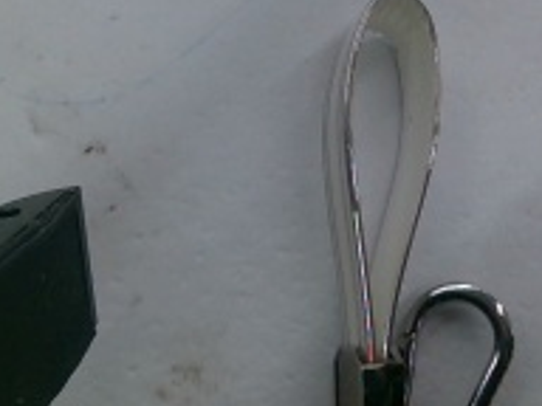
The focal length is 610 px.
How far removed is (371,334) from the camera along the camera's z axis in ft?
0.414

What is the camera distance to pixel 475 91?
0.140 m

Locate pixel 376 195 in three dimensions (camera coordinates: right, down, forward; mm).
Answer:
(24, -2, 137)

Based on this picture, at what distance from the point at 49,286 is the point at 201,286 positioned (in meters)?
0.052

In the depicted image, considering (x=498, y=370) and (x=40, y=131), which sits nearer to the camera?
(x=498, y=370)

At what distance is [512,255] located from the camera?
0.432 ft

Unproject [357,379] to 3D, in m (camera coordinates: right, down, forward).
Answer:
(0.017, 0.034, 0.118)

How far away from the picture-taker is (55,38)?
0.494 feet

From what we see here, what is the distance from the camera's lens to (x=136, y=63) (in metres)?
0.148

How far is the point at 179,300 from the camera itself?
135 millimetres

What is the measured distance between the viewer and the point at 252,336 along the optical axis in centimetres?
13.2

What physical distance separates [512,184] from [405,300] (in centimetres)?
3.6

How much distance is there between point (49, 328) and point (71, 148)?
0.223 feet

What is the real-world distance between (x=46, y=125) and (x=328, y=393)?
88mm

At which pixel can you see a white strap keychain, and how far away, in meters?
(382, 210), 0.136 meters

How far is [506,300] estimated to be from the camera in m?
0.130
